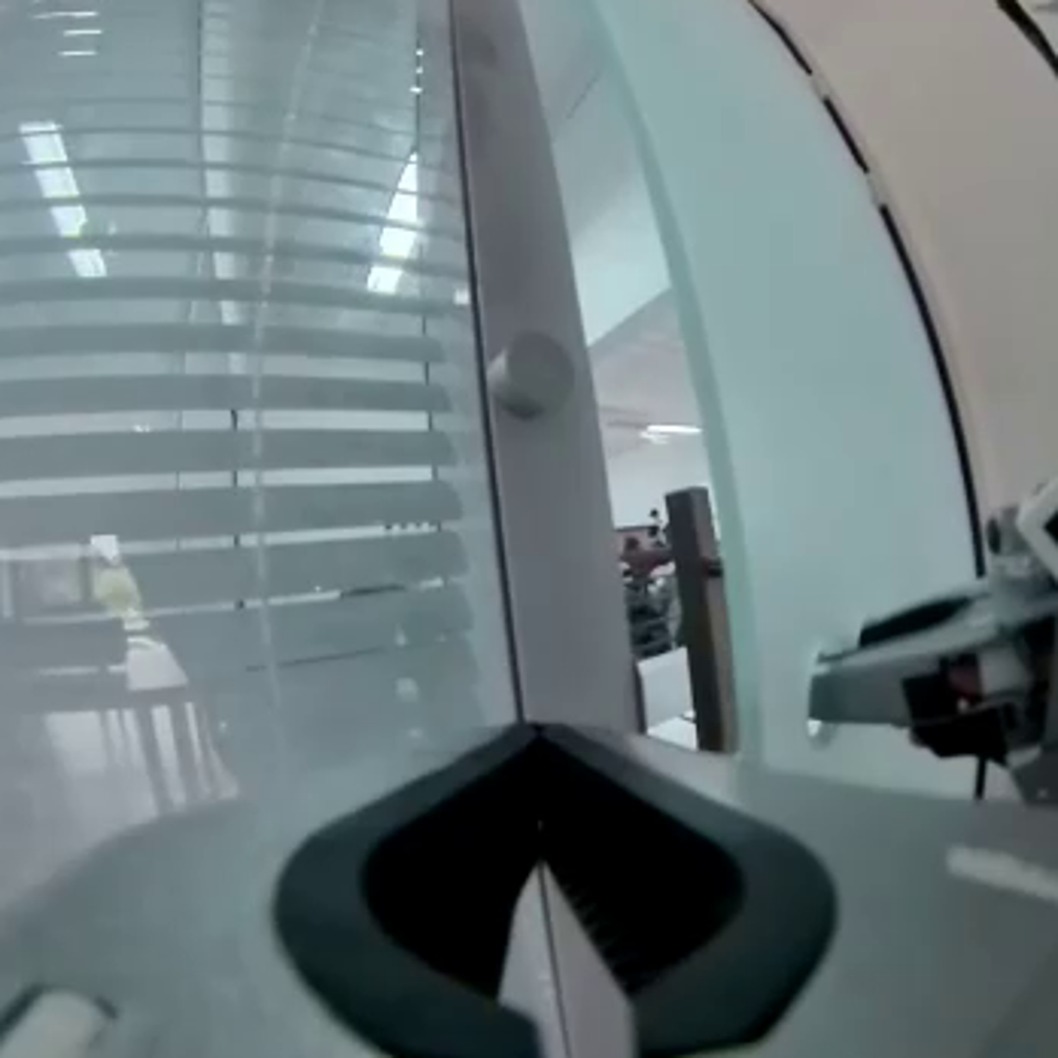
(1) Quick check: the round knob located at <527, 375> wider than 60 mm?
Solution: No
